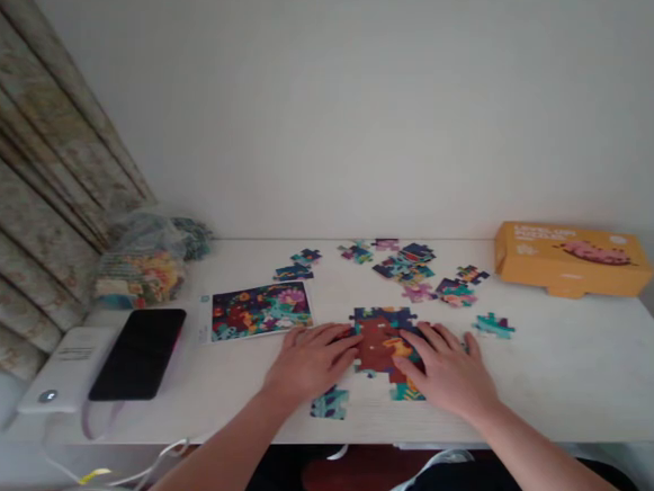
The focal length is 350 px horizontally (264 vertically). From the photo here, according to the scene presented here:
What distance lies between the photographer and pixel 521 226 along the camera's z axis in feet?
2.037

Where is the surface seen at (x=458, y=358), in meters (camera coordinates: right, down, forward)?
(0.176, 0.202, 0.434)

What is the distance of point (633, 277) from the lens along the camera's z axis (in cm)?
53.0

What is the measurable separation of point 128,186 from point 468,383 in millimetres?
616

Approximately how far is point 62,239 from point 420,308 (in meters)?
0.533

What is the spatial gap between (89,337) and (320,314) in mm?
329

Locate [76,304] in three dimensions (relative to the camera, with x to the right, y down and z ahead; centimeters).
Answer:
(-37.8, 12.5, 55.8)

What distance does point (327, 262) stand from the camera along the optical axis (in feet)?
2.119

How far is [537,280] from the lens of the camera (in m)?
0.558

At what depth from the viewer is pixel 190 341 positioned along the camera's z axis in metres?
0.527

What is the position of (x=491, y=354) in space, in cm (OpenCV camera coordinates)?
(23.6, 20.8, 46.4)

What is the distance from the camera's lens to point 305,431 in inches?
15.61

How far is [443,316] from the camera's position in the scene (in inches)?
20.81

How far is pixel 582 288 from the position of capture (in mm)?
541

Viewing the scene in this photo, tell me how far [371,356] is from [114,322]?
1.261 feet

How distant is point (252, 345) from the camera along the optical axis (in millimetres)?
520

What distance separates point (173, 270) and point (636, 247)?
775mm

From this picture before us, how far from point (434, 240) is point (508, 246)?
0.456 ft
